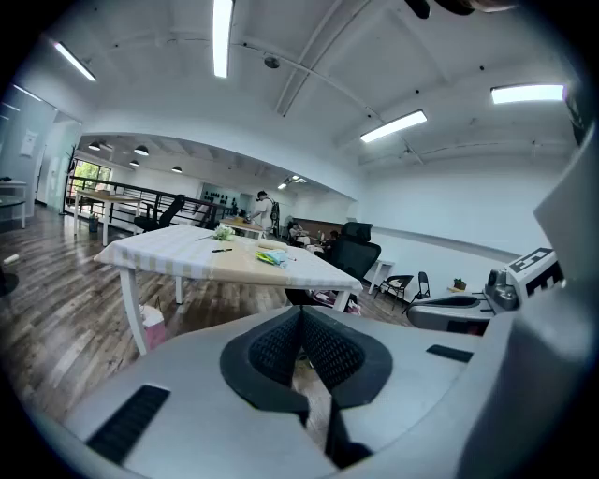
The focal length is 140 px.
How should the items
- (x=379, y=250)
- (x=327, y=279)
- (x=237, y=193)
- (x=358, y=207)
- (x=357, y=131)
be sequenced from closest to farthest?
1. (x=327, y=279)
2. (x=379, y=250)
3. (x=357, y=131)
4. (x=358, y=207)
5. (x=237, y=193)

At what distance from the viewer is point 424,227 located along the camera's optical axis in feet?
7.793

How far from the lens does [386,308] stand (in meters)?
2.321

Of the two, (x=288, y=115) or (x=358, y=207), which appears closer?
(x=288, y=115)

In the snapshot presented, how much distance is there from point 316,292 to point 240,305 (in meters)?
0.906

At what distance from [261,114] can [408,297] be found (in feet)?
17.104

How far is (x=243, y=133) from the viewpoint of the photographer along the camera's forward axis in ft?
8.577

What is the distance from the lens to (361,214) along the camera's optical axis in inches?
155.43

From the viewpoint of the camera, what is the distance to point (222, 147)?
251.2 centimetres

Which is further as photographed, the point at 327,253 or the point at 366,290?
the point at 327,253

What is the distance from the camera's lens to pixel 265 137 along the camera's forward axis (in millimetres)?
2819

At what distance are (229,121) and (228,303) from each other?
11.707ft

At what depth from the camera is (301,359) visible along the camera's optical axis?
0.941 meters

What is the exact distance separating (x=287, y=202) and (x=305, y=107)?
4021 mm

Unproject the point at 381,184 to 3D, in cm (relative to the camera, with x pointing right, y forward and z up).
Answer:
(230.4, 349.6, 150.4)

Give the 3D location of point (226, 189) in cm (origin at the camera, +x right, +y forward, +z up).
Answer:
(-287.6, 506.2, 193.5)

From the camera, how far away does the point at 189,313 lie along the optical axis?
1.019 metres

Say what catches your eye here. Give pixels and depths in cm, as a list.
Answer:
- pouch [272, 257]: 70.9 cm
